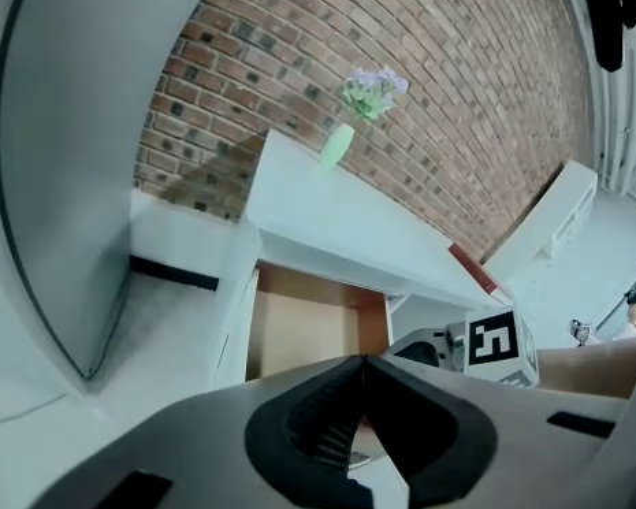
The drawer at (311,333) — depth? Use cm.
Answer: 43.4 cm
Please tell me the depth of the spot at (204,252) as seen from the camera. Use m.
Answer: 0.903 m
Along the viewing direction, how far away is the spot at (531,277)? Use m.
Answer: 1.473 m
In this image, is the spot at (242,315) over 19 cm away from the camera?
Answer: yes
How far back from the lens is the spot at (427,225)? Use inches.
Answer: 39.3 in
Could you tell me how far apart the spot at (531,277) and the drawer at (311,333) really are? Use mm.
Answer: 2489 mm
